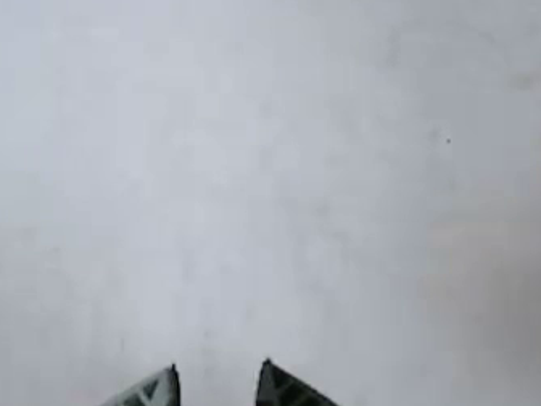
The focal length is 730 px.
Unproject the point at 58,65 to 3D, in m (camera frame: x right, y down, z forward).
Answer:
(-0.069, -0.045, 0.235)

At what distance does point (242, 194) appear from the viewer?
211mm

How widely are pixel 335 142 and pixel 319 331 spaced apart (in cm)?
5.4

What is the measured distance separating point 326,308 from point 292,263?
16 mm

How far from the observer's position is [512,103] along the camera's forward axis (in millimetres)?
207

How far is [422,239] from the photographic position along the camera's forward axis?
198mm

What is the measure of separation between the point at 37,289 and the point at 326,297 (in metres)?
0.09

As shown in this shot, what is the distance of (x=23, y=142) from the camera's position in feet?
0.75

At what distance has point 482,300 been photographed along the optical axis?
19.0 cm

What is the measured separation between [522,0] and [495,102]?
0.104 ft

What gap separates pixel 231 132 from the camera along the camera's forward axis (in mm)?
218

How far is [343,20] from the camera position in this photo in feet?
0.73

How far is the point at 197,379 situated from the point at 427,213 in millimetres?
76

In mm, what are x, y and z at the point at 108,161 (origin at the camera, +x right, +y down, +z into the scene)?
(-49, -13, 221)

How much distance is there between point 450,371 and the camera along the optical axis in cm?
18.6

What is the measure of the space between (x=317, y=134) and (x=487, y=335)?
7.1 cm

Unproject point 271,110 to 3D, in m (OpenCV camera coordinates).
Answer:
(0.000, -0.027, 0.218)

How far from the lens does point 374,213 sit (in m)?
0.20
